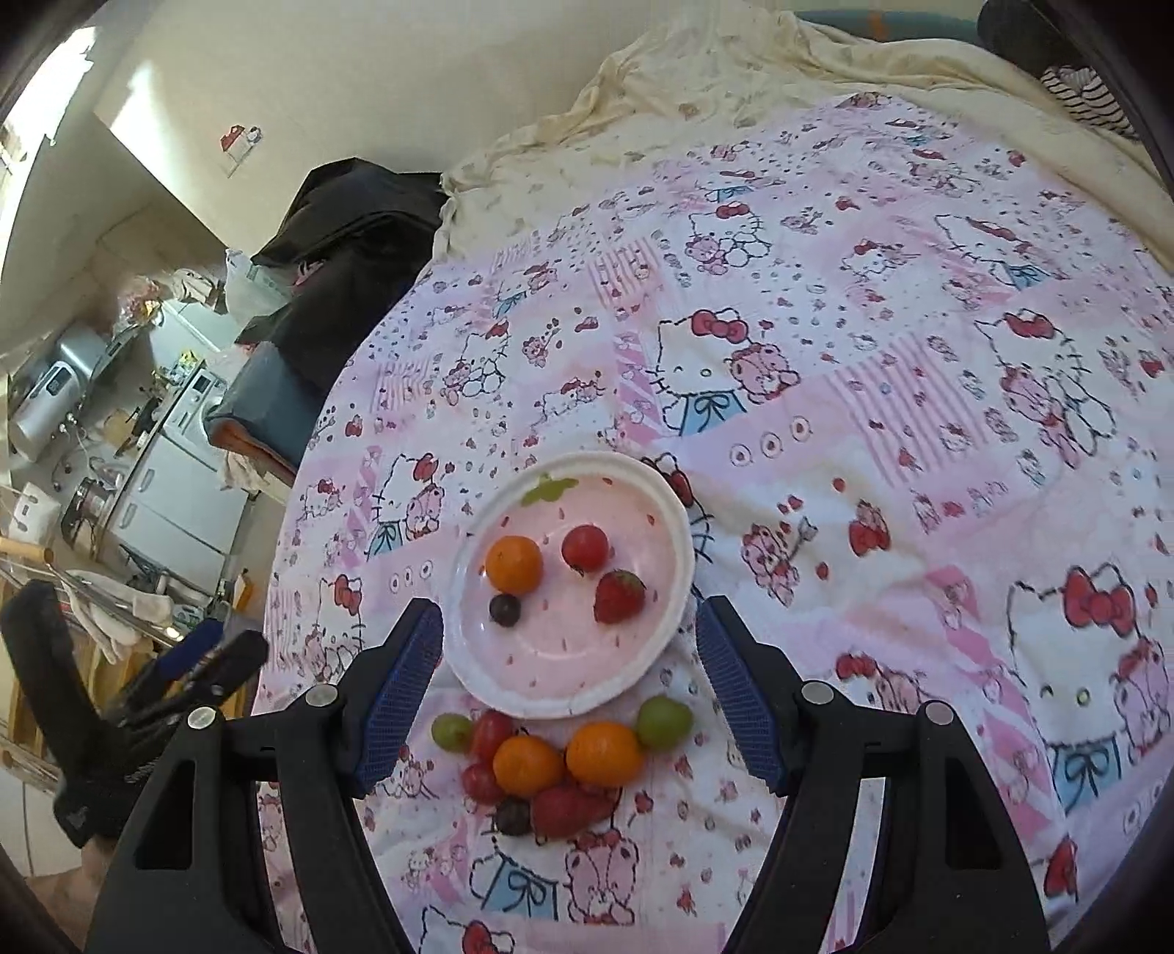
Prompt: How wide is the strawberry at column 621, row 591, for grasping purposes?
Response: approx. 3.2 centimetres

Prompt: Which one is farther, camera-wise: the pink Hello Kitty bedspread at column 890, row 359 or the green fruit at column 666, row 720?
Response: the pink Hello Kitty bedspread

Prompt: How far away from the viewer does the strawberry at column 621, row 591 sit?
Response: approx. 27.4 centimetres

